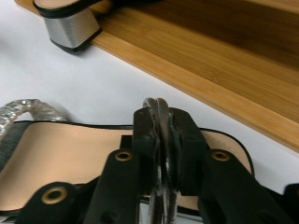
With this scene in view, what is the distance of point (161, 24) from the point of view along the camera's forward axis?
0.26m

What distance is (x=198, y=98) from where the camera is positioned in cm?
20.0

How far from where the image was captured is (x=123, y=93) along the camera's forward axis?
0.21 meters

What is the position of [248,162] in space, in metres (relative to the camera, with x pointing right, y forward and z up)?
(0.045, 0.094, -0.023)

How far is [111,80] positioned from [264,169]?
16.8 centimetres

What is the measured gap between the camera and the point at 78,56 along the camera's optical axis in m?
0.25

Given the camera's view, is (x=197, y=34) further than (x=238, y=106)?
Yes

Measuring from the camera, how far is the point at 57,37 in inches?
9.03

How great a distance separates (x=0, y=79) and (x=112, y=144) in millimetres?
190

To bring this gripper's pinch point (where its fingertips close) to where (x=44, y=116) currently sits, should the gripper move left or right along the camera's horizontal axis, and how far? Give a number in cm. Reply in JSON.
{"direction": "left", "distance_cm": 10.1}

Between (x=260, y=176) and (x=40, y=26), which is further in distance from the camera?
(x=40, y=26)

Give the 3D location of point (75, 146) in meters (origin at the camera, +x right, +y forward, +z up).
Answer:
(-0.061, 0.163, -0.028)

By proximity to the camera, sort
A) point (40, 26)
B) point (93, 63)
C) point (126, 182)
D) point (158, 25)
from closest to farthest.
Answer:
point (126, 182), point (93, 63), point (158, 25), point (40, 26)

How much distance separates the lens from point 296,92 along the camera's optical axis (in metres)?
0.19

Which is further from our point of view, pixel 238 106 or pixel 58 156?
pixel 238 106

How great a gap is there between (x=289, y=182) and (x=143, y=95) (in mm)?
143

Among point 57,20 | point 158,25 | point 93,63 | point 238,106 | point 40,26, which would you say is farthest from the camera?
point 40,26

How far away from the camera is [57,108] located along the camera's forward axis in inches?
8.34

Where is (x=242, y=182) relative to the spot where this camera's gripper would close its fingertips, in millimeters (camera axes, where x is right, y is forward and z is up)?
(23, -51, -15)

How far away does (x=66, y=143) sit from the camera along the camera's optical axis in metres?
0.17

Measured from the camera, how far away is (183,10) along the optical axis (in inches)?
10.81

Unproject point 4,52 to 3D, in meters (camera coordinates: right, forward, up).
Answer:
(-0.200, 0.269, 0.081)

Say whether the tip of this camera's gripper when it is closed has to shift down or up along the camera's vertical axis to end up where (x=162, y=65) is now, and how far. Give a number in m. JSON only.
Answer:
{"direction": "up", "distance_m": 0.056}

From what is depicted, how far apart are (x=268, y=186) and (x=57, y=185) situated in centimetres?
15.7

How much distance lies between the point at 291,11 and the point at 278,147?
0.19 m

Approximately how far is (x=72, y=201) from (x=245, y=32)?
0.26 metres

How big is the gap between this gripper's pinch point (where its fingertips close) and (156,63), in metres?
0.12
